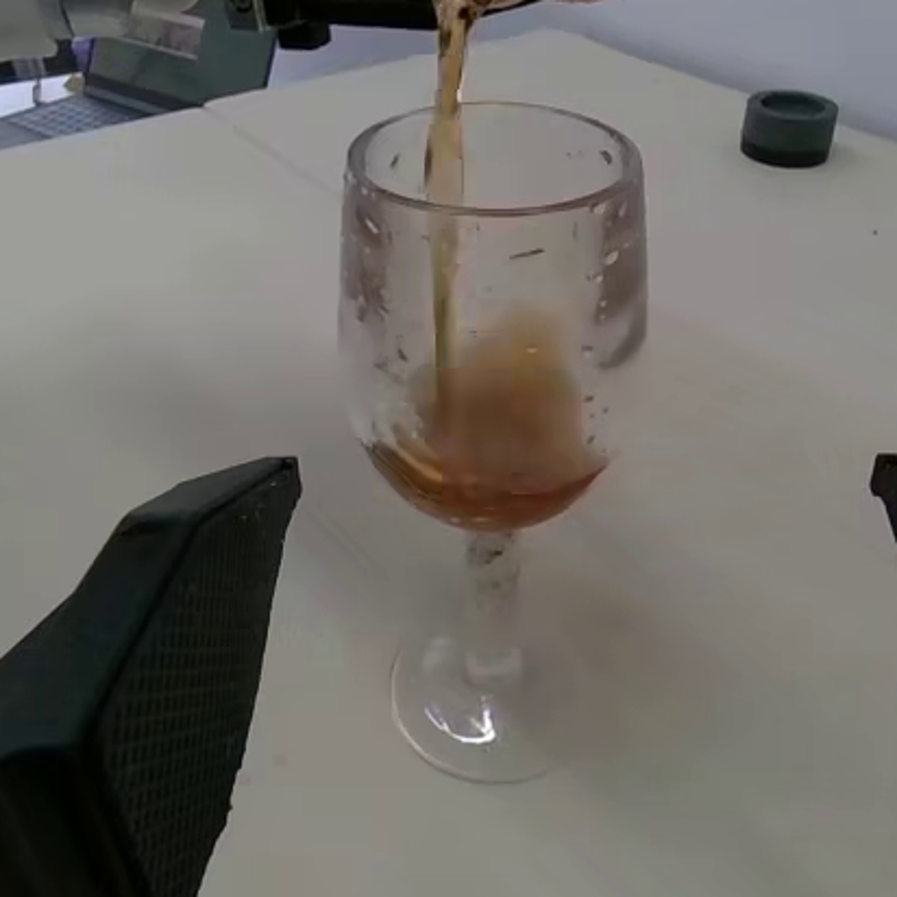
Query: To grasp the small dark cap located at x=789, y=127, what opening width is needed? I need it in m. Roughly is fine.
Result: 0.07 metres.
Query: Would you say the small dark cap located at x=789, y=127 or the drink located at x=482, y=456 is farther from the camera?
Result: The small dark cap.
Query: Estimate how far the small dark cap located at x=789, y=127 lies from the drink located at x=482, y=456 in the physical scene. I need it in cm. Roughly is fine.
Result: 52 centimetres.
